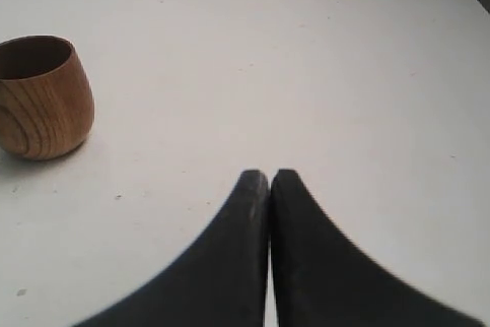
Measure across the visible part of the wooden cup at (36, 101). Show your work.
True span ≈ 9.5 cm
Endpoints: (16, 38), (55, 157)
Span in the image = √((55 - 16)² + (157 - 38)²) = 125 px
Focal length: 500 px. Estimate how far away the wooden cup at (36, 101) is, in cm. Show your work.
Distance from the camera = focal length × true span / span in the image = 500 × 9.5 / 125 = 38.0 cm
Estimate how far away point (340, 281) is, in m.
0.071
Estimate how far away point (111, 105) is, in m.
0.455
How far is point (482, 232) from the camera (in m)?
0.345
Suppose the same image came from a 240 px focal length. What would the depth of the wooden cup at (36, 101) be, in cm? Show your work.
Distance from the camera = focal length × true span / span in the image = 240 × 9.5 / 125 = 18.2 cm
